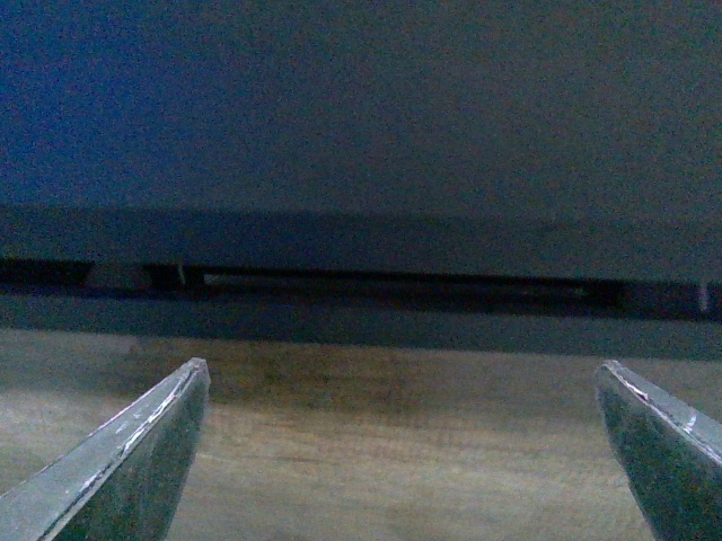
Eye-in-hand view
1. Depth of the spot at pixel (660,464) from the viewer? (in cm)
8.2
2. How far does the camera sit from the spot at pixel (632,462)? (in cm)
8.9
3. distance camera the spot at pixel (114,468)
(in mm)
69
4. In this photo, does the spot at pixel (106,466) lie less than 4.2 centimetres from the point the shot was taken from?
no
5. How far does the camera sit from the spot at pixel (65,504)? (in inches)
2.4
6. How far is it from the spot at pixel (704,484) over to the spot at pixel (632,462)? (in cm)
1.7
